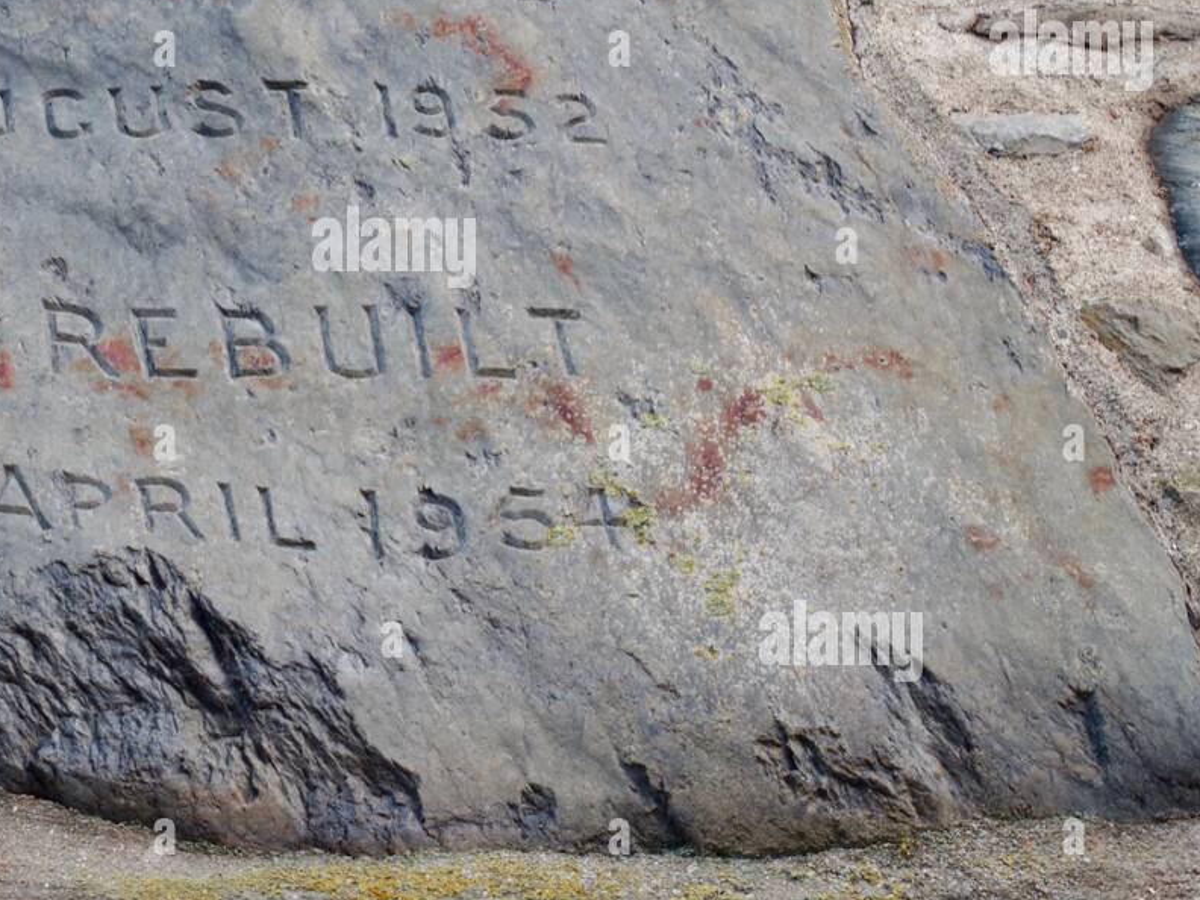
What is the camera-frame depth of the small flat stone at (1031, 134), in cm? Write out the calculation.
Edge pixels: (963, 134), (1091, 131)
Physical span across the view ≈ 18.6 cm
Span in pixels = √((1091 - 963)² + (134 - 131)²) = 128 px
Focal length ≈ 1910 px
Distance = focal length · physical span / span in pixels = 1910 · 18.6 / 128 = 277.5 cm
